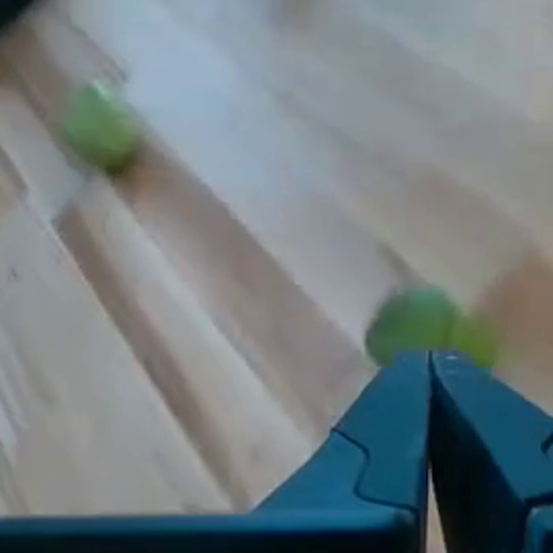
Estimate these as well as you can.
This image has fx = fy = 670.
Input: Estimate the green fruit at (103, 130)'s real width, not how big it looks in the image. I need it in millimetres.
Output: 51 millimetres
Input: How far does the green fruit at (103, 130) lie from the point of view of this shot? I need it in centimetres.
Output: 39.1 centimetres
